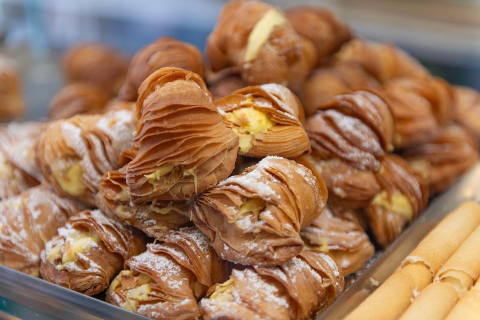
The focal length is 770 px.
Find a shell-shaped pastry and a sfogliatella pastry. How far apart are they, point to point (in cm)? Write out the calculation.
Shell-shaped pastry: at (260, 211), depth ≈ 35.5 cm
Sfogliatella pastry: at (277, 290), depth ≈ 35.0 cm
Difference in the image plane ≈ 3.6 cm
Depth difference = 35.5 - 35.0 = 0.5 cm
Distance = √(difference in the image plane² + depth difference²) = √(3.6² + 0.5²) = 3.6 cm
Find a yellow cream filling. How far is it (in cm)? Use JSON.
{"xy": [248, 125], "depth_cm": 38.0}
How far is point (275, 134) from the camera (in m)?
0.380
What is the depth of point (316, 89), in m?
0.488
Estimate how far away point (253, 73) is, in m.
0.433
